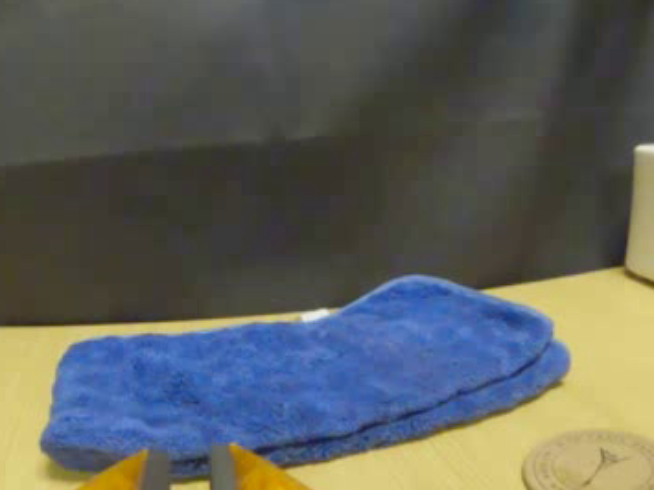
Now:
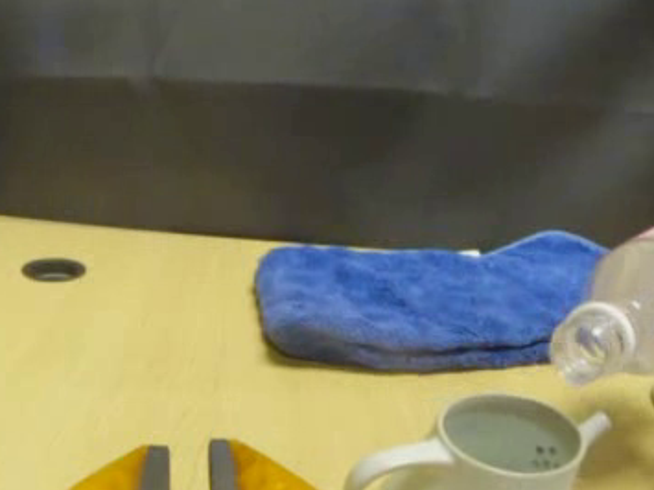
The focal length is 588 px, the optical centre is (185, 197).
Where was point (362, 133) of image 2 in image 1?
[174, 197]
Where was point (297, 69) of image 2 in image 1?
[91, 136]
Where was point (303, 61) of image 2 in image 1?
[95, 127]
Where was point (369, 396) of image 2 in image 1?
out of view
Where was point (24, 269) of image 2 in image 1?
out of view
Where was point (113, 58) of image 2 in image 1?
out of view
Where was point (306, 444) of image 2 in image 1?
out of view
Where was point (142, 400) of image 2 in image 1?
out of view
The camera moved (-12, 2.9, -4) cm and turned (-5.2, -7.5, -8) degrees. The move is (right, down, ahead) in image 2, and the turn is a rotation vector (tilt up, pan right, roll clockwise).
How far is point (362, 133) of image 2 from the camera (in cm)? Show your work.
In image 1: (174, 197)
Lens distortion: too large to triangulate
Estimated depth: about 60.1 cm
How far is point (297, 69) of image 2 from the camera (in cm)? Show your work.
In image 1: (91, 136)
Lens distortion: too large to triangulate
Estimated depth: about 58.8 cm
